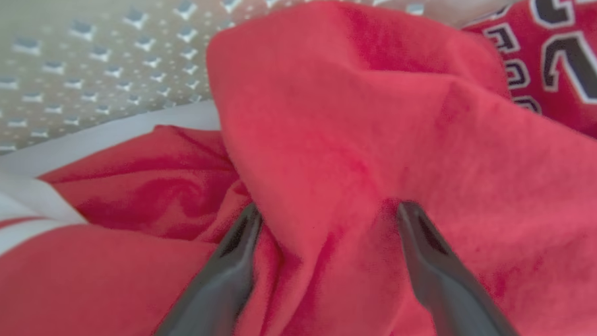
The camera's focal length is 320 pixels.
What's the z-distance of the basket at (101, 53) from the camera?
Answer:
approximately 10.1 centimeters
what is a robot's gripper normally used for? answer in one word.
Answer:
grasping
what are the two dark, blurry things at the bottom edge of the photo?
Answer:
gripper fingers
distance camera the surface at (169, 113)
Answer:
approximately 14.6 centimeters
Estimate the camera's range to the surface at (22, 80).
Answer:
approximately 9.8 centimeters
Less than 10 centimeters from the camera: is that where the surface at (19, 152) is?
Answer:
no
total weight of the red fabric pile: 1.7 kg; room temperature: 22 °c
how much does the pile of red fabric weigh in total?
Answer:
the pile of red fabric weighs 1.7 kg.
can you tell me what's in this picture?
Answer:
a close-up of a gripper's two dark fingers over a pile of red fabric, with a pale perforated surface behind it.
